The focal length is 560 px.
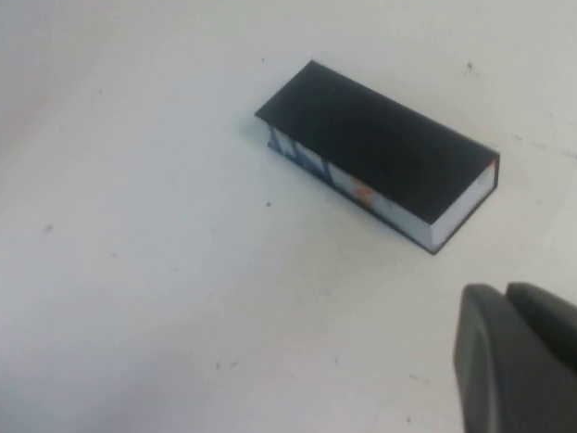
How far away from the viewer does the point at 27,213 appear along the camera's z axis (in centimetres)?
48.2

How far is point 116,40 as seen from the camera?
592 millimetres

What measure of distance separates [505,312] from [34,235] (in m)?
0.442

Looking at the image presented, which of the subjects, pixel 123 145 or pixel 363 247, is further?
pixel 123 145

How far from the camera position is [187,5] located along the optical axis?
0.596m

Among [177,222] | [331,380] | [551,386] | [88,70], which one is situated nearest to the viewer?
[551,386]

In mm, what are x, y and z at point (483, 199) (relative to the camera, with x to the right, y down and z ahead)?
(133, -11, 384)

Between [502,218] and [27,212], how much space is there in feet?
1.258

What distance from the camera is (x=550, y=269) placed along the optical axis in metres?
0.351

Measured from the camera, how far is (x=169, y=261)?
1.378 ft

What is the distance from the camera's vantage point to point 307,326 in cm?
36.5

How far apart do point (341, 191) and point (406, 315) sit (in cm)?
10.7

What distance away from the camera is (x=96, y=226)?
0.456 metres

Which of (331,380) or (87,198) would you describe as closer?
(331,380)

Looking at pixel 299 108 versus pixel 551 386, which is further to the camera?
pixel 299 108

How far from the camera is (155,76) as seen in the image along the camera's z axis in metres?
0.545

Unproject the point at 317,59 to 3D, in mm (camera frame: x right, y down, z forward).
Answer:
(26, -141, 504)

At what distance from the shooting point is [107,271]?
428 millimetres

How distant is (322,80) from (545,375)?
0.382 m

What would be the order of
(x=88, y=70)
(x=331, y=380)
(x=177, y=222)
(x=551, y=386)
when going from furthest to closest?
(x=88, y=70), (x=177, y=222), (x=331, y=380), (x=551, y=386)

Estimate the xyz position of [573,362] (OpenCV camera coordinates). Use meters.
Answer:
(0.046, 0.023, 0.091)

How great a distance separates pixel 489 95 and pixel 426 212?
0.139m

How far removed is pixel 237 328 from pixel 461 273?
5.99 inches
